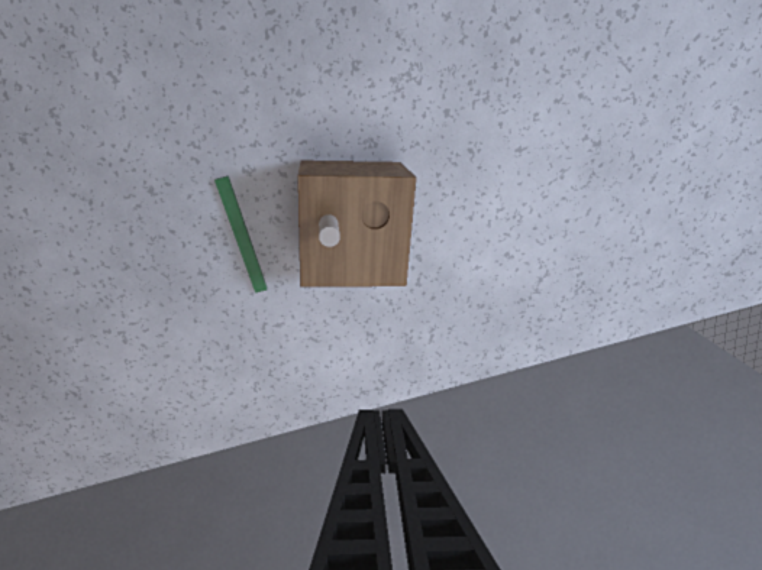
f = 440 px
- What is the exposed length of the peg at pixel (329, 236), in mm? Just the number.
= 26
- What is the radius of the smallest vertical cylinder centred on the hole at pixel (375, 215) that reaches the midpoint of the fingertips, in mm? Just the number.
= 27
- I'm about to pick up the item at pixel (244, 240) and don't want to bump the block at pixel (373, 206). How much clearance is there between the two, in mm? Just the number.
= 34
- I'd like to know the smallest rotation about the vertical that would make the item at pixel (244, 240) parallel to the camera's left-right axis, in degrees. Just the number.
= 79
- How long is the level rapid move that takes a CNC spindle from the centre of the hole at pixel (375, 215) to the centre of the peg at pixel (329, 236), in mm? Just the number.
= 30
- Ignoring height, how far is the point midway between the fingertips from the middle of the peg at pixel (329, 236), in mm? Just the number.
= 21
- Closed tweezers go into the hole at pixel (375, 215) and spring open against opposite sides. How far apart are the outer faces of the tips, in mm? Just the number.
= 18
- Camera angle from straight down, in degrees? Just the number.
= 26
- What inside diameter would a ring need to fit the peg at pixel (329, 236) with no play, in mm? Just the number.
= 12
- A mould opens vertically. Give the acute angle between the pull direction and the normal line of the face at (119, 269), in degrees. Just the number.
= 0
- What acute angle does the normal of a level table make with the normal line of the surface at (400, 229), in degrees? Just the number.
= 0
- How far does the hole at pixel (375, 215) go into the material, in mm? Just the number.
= 4
